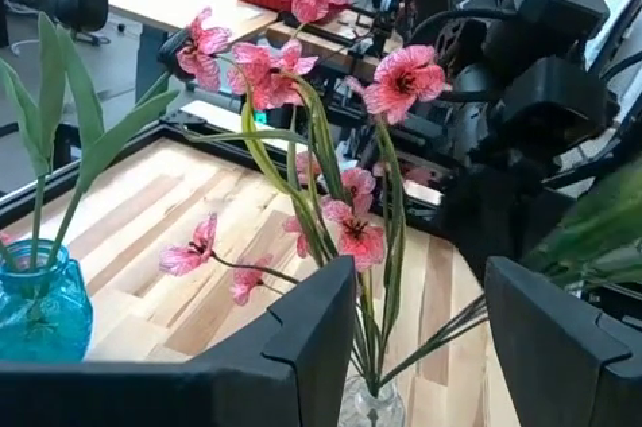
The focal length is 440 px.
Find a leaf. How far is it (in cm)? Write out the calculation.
Position in the image: (91, 120)
Edge pixels: (71, 36), (95, 142)
Span in the image = sqrt((95 - 71)**2 + (142 - 36)**2) = 109 px
Physical span ~ 7.4 cm
Depth = focal length * physical span / span in the image = 440 * 7.4 / 109 = 29.9 cm
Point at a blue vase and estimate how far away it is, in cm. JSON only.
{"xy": [34, 299], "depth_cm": 32.8}
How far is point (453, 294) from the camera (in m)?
0.652
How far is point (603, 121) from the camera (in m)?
0.245
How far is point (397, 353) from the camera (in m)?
0.525
